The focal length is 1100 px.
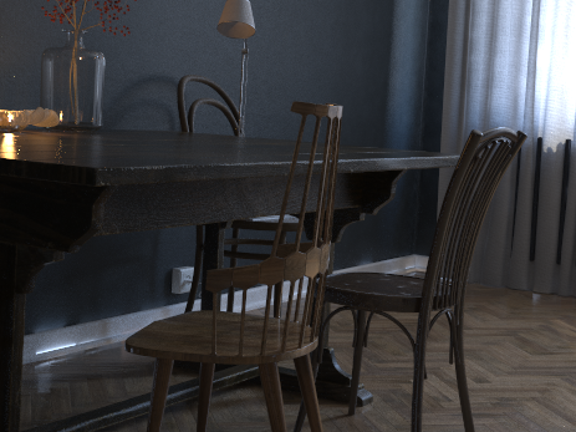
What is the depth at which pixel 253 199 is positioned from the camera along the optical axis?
2644 mm

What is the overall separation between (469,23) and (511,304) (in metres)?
1.42

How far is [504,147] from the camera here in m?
2.65

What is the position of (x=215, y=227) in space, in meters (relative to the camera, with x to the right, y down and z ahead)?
(-0.22, 0.03, 3.39)

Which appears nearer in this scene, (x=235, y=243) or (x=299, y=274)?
(x=299, y=274)

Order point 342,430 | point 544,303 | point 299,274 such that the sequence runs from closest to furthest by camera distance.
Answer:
point 299,274
point 342,430
point 544,303

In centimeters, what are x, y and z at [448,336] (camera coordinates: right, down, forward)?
(60, 45, 415)

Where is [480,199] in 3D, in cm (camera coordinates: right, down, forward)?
(48, -4, 271)

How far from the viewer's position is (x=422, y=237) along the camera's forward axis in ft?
18.9

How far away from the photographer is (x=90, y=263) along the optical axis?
3677mm

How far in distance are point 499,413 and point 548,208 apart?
2239mm

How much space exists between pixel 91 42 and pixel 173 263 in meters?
0.91

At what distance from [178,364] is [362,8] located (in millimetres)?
2241

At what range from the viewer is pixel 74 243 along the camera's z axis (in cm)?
207

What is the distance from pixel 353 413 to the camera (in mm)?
3049

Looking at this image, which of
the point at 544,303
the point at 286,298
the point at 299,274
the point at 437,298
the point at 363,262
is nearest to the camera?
the point at 299,274

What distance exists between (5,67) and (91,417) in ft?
3.74

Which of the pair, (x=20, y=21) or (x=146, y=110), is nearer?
(x=20, y=21)

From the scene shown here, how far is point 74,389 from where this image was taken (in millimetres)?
3170

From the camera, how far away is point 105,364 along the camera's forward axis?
3.47 metres

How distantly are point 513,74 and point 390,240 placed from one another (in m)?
1.03

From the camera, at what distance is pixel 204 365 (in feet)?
7.89

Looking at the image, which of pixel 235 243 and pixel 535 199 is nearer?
pixel 235 243
